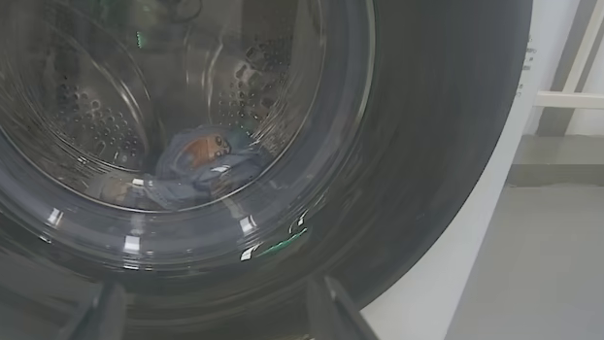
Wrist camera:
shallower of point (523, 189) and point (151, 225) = point (151, 225)
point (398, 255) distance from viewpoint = 39.2 cm
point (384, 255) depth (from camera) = 39.0 cm
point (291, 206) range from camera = 39.2 cm
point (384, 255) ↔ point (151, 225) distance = 19.4 cm
